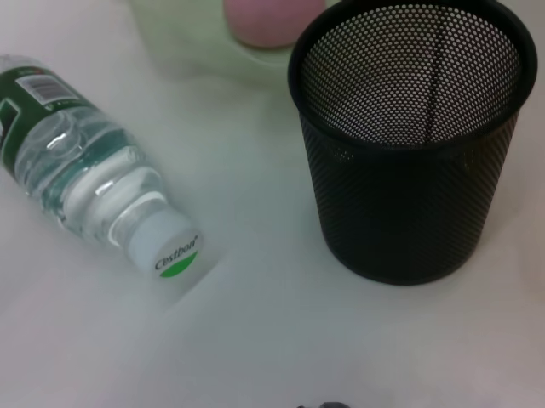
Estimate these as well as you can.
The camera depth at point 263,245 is 27.3 cm.
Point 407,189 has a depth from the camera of 18.0 cm.
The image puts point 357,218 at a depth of 20.8 cm.
